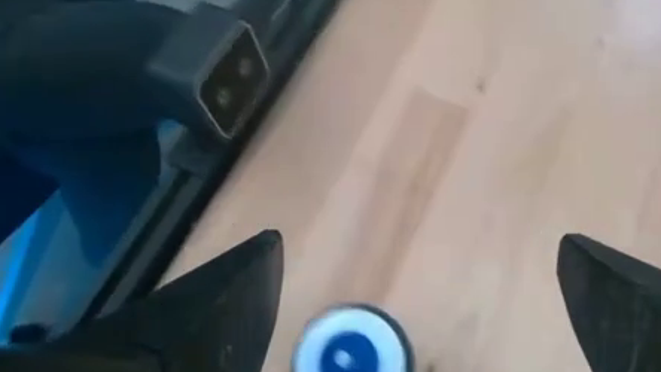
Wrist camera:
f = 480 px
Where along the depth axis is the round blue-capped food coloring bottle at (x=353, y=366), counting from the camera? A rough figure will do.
12 centimeters or so.
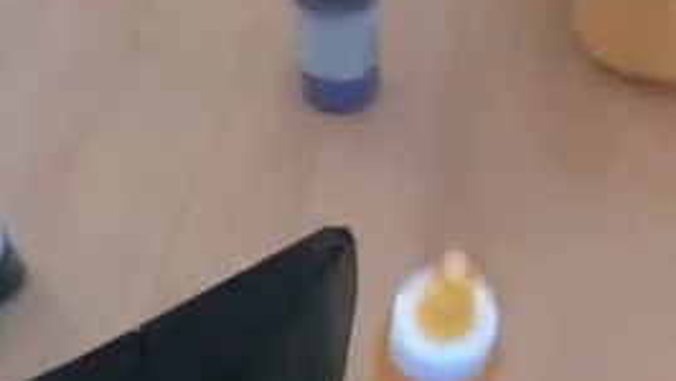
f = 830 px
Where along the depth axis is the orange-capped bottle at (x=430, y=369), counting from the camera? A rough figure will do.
21 centimeters or so.
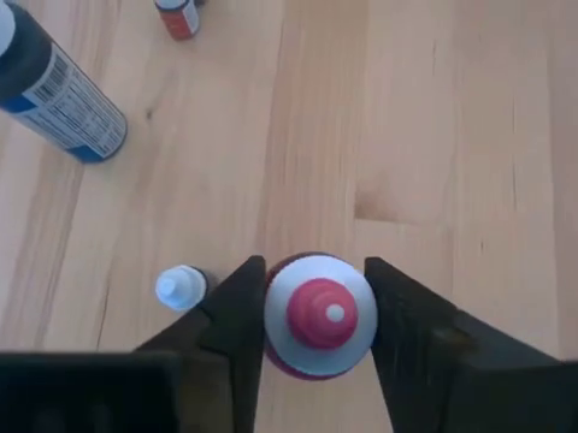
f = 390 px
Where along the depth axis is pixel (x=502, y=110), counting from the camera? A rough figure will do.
20 centimeters or so.
